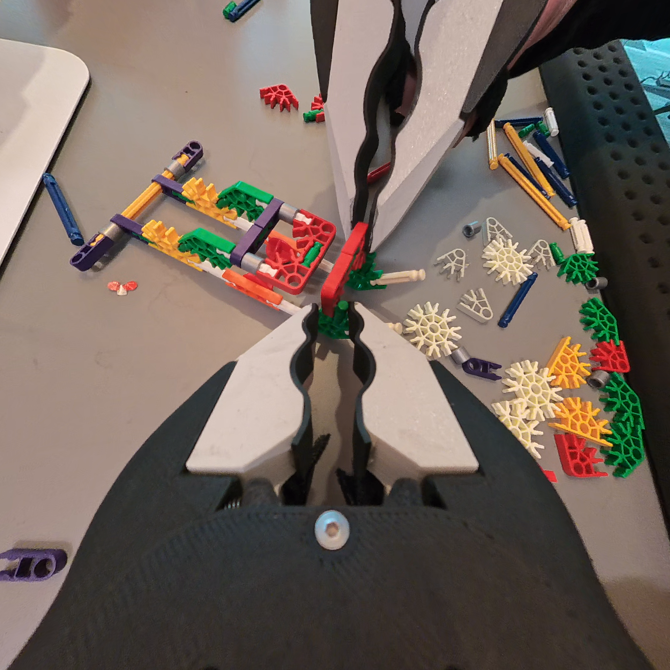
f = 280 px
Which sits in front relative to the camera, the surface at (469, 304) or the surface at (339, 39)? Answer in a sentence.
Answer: Of the surface at (339, 39) and the surface at (469, 304), the one nearer the lens is the surface at (339, 39).
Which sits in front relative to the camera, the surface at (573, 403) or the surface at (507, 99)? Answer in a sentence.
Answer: Of the surface at (507, 99) and the surface at (573, 403), the one nearer the lens is the surface at (573, 403).
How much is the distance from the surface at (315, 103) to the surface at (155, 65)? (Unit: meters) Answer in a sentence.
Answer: The vector from the surface at (315, 103) to the surface at (155, 65) has a length of 0.133 m.
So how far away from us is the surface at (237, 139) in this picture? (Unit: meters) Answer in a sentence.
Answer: The photo places the surface at (237, 139) at a depth of 0.217 m.
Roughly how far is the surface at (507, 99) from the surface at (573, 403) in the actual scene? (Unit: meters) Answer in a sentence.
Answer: The segment joining the surface at (507, 99) and the surface at (573, 403) has a length of 0.302 m.
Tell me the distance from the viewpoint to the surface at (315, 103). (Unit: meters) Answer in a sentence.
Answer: From the viewpoint of this photo, the surface at (315, 103) is 0.234 m away.
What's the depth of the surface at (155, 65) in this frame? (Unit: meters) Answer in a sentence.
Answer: The photo places the surface at (155, 65) at a depth of 0.229 m.
